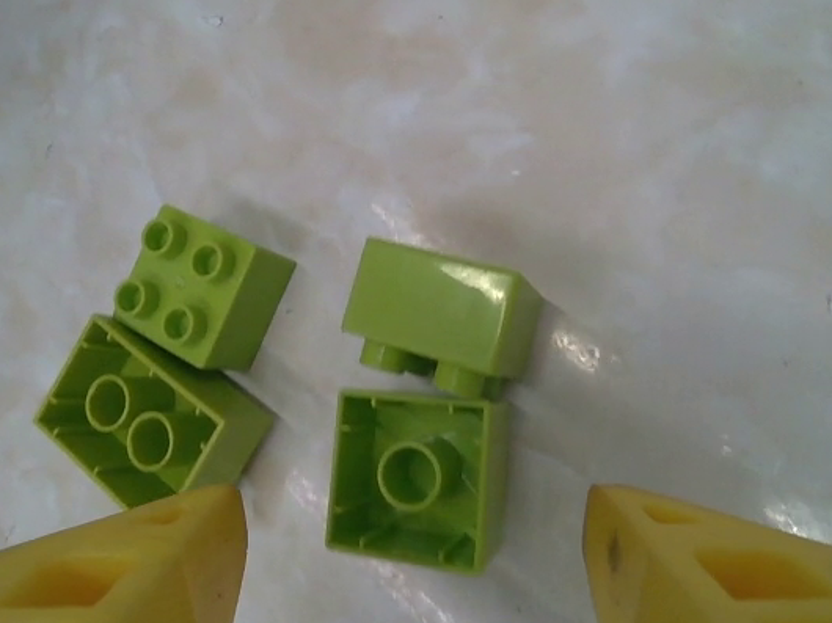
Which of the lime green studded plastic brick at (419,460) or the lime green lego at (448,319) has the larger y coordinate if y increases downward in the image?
The lime green studded plastic brick

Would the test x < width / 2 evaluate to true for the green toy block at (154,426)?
Yes

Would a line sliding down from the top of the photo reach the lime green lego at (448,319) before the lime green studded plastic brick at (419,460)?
Yes

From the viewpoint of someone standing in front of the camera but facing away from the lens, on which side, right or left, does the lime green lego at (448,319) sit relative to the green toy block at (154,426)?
Right

